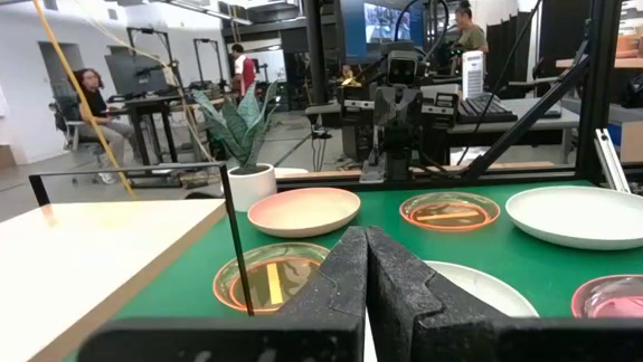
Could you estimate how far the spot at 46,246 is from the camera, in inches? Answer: 11.1 inches.
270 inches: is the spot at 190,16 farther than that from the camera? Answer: No.
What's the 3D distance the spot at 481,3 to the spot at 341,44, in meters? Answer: 3.642 meters.
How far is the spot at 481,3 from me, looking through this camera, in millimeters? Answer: 3836 millimeters.
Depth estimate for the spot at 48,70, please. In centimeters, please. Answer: 554.7 centimeters.
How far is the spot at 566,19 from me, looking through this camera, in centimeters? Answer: 364.7 centimeters.
